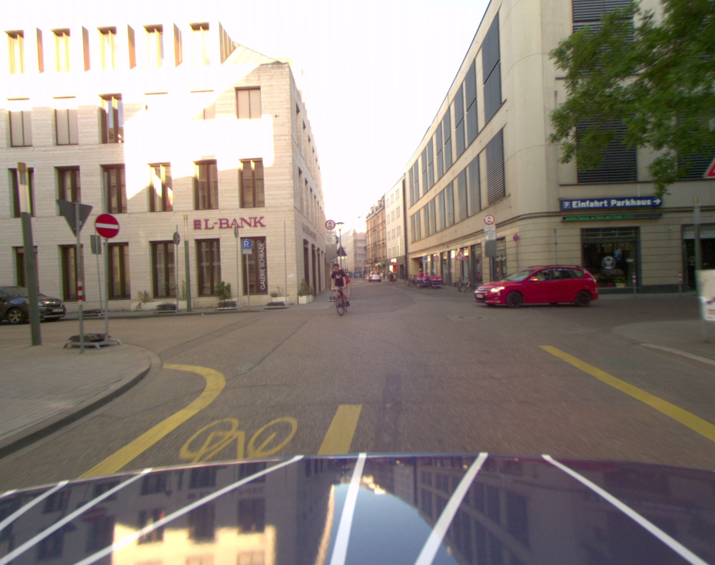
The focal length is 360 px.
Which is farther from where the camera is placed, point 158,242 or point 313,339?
point 158,242

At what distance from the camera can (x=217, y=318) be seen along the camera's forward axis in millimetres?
14546

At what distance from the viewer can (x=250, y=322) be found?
12.4 m

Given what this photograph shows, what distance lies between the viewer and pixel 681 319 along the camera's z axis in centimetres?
860

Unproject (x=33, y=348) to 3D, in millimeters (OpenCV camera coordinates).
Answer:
(-7969, 1624, 8954)

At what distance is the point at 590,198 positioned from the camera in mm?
17477

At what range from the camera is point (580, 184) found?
695 inches

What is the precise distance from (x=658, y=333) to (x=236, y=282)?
55.0 feet

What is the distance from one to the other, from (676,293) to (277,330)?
1686 centimetres

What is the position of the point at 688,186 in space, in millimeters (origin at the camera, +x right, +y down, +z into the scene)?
(16515, -4778, 17466)

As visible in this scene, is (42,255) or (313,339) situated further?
(42,255)

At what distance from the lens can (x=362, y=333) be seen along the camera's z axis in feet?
29.9

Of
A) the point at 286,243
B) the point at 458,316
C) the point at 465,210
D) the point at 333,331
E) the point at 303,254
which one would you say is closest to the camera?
the point at 333,331

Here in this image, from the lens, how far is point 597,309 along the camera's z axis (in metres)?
11.1

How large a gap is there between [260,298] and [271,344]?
10440 mm

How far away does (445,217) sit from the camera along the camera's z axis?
35827mm

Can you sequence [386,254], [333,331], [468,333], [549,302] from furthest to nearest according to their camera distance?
[386,254], [549,302], [333,331], [468,333]

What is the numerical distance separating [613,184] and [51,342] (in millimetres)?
23677

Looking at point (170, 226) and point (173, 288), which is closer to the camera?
point (170, 226)

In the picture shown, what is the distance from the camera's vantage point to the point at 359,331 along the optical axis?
9571mm

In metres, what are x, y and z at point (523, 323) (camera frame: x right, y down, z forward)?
(4.16, 1.02, 8.94)

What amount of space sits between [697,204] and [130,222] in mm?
27190

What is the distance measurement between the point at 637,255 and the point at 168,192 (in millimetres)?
25545
